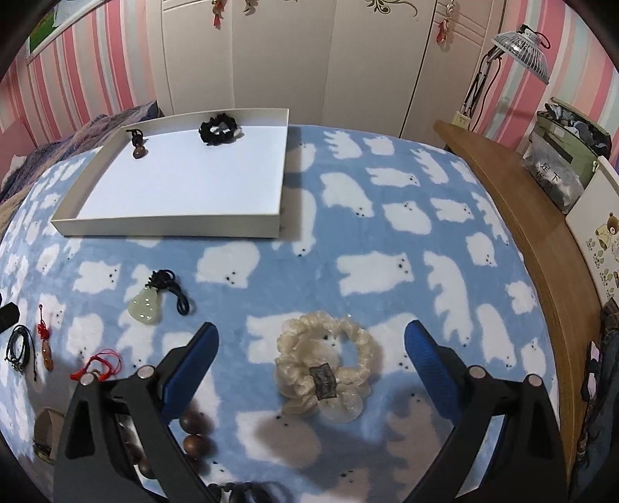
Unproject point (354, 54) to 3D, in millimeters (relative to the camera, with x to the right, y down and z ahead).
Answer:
(187, -831, 718)

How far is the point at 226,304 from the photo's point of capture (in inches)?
7.45

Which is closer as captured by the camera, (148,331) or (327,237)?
(148,331)

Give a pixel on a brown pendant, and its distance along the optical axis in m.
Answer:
(139, 149), 0.289 m

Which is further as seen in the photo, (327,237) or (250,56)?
(250,56)

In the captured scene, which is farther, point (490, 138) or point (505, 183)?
point (490, 138)

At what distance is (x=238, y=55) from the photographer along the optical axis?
692mm

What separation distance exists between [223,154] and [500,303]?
409 mm

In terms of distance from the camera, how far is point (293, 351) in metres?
0.153

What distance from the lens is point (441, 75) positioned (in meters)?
0.737

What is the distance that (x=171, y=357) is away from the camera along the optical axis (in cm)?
7.4

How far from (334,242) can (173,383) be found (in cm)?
19.1

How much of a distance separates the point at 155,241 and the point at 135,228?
2.7 centimetres

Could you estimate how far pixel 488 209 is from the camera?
29.6 centimetres

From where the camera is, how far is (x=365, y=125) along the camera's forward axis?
1.011 m

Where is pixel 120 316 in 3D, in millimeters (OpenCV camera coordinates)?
(-179, 58, 166)

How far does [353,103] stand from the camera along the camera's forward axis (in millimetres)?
919

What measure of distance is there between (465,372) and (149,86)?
6.672 ft

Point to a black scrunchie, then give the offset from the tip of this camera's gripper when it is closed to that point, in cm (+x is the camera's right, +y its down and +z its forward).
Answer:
(219, 129), offset (-15.1, -24.3, 20.6)

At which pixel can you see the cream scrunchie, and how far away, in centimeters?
(325, 367), 15.6 centimeters

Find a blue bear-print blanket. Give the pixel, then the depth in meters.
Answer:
(348, 201), 0.264 meters
